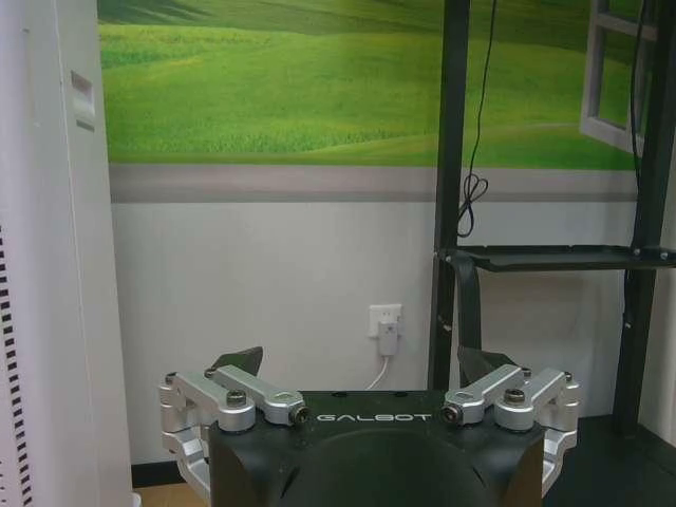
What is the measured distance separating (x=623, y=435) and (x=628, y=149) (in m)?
0.767

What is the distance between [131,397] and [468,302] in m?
0.803

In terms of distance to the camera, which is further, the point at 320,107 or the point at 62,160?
the point at 320,107

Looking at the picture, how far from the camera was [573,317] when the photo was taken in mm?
1172

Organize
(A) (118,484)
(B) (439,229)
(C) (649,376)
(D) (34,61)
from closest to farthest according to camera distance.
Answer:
1. (D) (34,61)
2. (A) (118,484)
3. (B) (439,229)
4. (C) (649,376)

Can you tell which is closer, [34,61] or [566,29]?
[34,61]

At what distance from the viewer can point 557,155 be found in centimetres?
108.1

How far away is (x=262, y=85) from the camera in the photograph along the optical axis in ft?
3.031

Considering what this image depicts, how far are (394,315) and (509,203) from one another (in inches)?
16.48

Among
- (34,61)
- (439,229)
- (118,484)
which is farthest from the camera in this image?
(439,229)

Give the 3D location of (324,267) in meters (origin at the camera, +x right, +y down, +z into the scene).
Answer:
(-0.035, 0.018, 1.019)

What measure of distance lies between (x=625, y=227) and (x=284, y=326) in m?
0.980

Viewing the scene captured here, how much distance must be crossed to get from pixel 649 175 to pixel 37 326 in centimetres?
123.8

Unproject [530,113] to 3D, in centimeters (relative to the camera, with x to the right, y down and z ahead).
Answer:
(48.6, -37.3, 104.9)

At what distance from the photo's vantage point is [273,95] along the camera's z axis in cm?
93.1

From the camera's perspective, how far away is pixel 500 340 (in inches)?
44.94

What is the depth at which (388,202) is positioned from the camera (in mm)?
1019

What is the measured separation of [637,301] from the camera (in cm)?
103.4

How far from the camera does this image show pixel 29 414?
483 mm

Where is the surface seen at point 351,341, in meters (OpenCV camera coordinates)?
(0.031, 0.207, 1.062)

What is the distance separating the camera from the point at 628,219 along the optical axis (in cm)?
115.2

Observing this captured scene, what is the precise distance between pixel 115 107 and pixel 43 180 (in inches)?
18.70

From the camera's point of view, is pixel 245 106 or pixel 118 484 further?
pixel 245 106
